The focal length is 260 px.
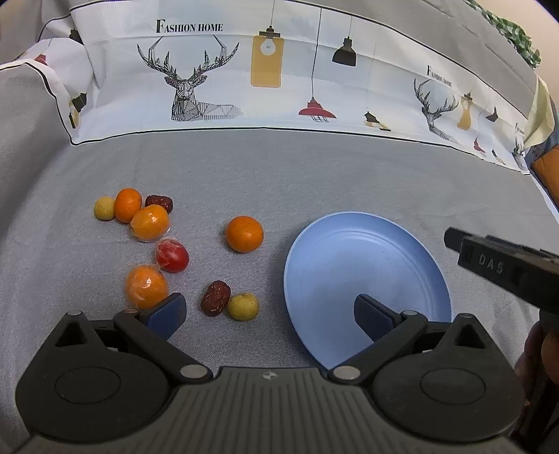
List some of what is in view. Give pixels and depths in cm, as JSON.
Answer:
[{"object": "empty blue plate", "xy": [367, 251], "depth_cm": 29.5}, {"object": "date", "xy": [216, 298], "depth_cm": 22.1}]

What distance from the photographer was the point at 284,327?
9.07 inches

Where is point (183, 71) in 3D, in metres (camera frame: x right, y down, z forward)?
(-0.170, -0.309, 0.405)

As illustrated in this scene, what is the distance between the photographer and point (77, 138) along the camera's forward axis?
330mm

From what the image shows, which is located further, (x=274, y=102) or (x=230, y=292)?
(x=274, y=102)

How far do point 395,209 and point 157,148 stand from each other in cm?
36.6

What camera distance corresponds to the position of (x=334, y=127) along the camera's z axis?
1.521ft

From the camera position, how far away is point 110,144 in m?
0.335

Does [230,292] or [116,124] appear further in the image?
[116,124]

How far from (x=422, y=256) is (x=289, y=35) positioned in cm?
46.8

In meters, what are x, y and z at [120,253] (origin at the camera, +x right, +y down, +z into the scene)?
(-0.160, 0.020, 0.240)

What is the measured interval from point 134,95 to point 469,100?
89.1 cm

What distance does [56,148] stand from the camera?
0.278m

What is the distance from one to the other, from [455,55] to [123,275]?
2.876ft

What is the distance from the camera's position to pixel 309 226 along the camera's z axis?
0.271 metres

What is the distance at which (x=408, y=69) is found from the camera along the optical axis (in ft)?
1.569

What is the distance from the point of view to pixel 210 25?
1.200 feet

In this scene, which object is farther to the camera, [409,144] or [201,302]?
[409,144]
